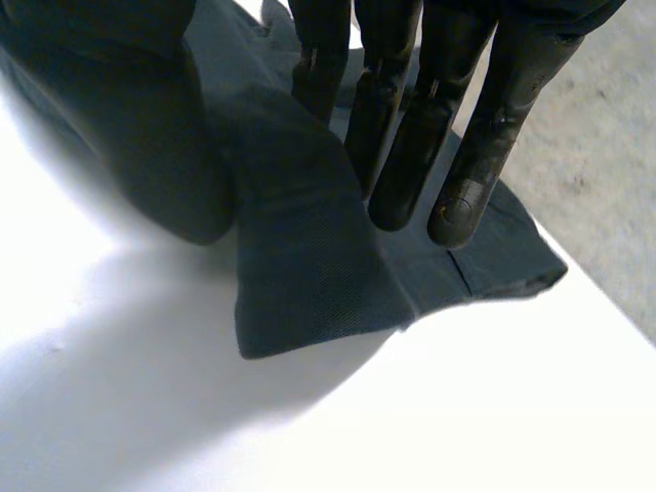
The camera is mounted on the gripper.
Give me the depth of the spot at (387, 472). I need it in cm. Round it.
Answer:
17 centimetres.
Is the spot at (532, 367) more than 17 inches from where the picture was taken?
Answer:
No
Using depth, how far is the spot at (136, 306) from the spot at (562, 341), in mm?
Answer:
About 360 millimetres.
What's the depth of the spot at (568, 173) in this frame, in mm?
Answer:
Its depth is about 571 millimetres.
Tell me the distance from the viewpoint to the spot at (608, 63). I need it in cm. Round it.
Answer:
Approximately 52 centimetres.
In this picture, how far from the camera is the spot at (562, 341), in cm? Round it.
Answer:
About 36 centimetres from the camera.
